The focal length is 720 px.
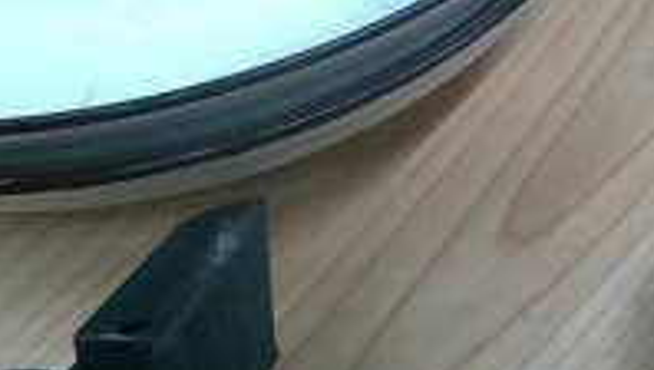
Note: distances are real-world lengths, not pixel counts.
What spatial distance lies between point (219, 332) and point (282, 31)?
6.3 centimetres

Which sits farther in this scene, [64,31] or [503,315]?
[64,31]

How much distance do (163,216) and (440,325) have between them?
0.154 ft

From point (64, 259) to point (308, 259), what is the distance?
38 mm

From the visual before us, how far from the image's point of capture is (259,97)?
83 millimetres

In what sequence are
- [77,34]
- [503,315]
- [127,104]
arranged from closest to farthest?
[127,104], [503,315], [77,34]

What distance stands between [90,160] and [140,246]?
3.4 centimetres

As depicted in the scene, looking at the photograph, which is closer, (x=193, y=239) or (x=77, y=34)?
(x=193, y=239)

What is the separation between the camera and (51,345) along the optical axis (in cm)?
11.0

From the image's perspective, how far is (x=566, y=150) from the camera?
0.117 metres

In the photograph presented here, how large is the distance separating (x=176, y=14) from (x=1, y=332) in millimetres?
58

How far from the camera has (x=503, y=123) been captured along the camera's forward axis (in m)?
0.122

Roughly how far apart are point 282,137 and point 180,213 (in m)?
0.035

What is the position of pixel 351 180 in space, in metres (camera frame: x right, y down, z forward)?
(0.004, -0.001, 0.119)

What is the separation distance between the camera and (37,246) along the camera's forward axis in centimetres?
11.9

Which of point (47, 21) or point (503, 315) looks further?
point (47, 21)

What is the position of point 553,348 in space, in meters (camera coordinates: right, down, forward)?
(0.033, 0.024, 0.100)

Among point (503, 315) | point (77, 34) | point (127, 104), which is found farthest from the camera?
point (77, 34)

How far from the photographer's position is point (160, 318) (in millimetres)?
67

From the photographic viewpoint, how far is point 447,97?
0.126 m

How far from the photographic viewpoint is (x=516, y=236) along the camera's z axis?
110mm

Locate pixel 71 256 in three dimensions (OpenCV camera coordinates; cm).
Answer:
(-3.9, 1.1, 11.7)

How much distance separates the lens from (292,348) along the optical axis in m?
0.105
